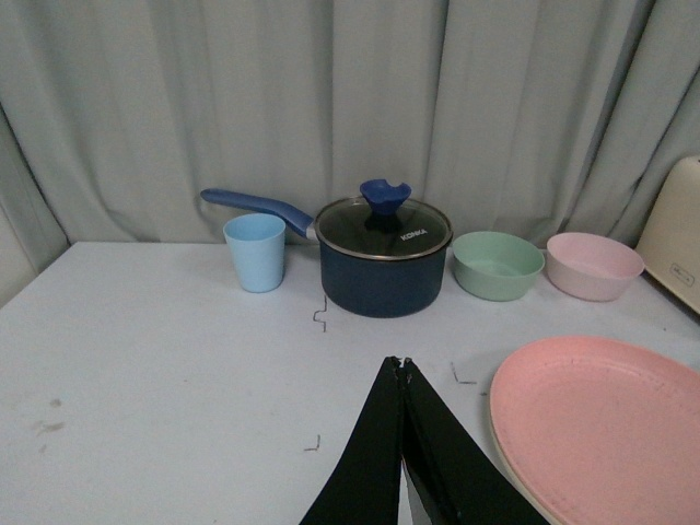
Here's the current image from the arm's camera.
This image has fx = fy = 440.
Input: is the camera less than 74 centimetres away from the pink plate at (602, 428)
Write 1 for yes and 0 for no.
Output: 1
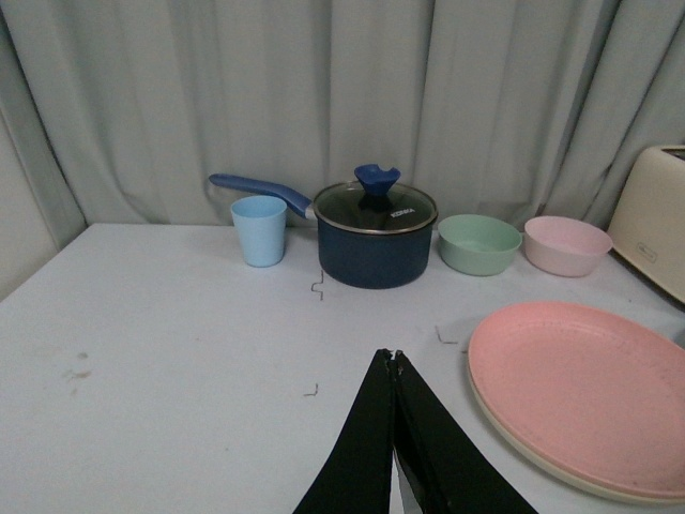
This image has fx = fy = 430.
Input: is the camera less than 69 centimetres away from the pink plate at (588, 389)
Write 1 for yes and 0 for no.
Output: 1
